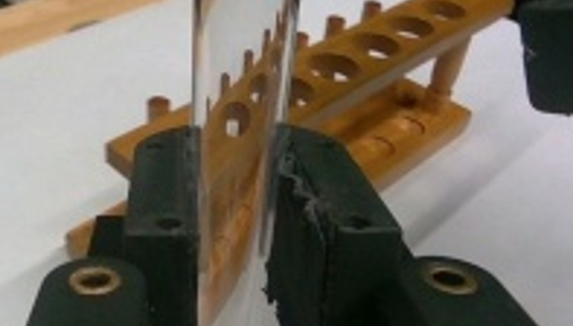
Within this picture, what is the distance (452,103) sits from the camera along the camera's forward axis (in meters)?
0.400

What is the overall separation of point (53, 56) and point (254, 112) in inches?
14.42

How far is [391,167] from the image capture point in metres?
0.344

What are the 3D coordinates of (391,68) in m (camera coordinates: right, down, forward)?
(0.043, -0.040, 0.280)

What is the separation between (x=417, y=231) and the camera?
0.329 m

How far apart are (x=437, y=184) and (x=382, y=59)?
10.2cm

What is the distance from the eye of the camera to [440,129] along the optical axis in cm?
37.8

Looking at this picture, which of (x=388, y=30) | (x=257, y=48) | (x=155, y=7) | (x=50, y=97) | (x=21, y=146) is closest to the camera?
(x=257, y=48)

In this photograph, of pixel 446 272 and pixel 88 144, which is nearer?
pixel 446 272

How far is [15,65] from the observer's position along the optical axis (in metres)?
0.390

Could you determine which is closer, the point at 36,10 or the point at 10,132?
the point at 10,132

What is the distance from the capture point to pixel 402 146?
35.7 cm

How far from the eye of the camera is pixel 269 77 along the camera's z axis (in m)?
0.076

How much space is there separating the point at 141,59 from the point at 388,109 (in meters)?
0.163

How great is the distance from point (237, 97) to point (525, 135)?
363 millimetres

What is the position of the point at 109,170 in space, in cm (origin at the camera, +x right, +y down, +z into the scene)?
(-9.5, 0.4, 32.7)

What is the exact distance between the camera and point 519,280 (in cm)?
31.4

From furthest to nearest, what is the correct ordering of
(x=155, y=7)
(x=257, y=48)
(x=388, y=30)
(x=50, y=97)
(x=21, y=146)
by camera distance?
1. (x=155, y=7)
2. (x=50, y=97)
3. (x=21, y=146)
4. (x=388, y=30)
5. (x=257, y=48)

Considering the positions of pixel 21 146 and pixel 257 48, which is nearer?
pixel 257 48

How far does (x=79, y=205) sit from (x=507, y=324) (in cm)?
26.6

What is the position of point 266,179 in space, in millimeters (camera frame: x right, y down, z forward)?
(-3, 2, 83)

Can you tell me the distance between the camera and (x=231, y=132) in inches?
3.10

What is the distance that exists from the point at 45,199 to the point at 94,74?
119mm
